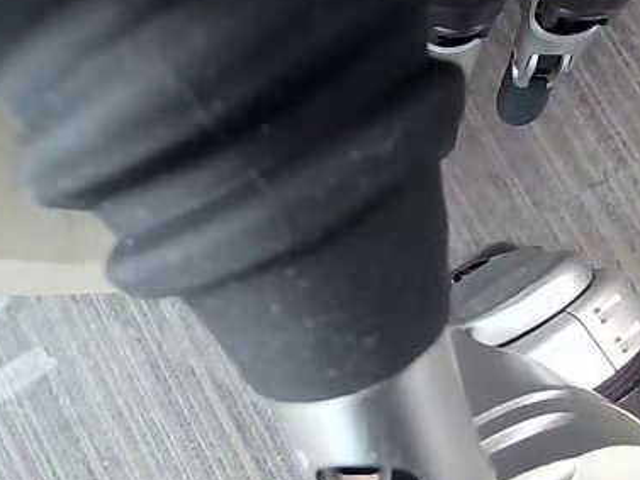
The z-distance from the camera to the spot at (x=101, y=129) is 51 mm.
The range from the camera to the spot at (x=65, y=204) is 59 mm.
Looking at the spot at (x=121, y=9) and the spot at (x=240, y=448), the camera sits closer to the spot at (x=121, y=9).
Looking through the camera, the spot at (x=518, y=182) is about 627 mm away.
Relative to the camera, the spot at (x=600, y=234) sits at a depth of 611 mm.
